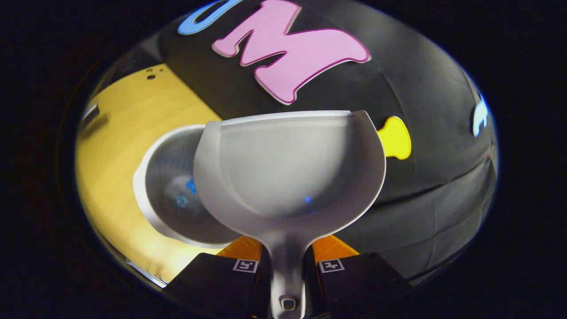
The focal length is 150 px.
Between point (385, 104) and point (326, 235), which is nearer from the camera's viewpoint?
point (326, 235)

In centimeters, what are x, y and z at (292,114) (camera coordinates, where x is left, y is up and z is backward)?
(-1.0, 6.5, -15.8)

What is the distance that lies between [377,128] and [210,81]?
0.570 m

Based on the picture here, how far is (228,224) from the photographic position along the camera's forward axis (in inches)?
4.08

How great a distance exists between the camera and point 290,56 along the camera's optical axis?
0.889 ft

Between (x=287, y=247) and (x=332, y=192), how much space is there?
0.082m

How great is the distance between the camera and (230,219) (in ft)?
0.371

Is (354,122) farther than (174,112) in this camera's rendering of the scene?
No

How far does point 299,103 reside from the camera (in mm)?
375

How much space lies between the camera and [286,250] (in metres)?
0.093

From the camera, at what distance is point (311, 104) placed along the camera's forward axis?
36.5 centimetres

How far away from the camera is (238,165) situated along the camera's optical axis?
157 mm

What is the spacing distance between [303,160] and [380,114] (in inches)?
12.46

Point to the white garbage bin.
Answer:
[166, 199]

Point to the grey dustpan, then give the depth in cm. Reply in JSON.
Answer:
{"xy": [288, 173], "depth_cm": 15.3}

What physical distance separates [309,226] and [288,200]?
3.9 centimetres

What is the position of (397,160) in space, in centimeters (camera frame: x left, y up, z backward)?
(-37.1, 1.1, -35.6)

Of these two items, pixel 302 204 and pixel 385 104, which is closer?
pixel 302 204

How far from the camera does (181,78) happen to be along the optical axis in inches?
13.48
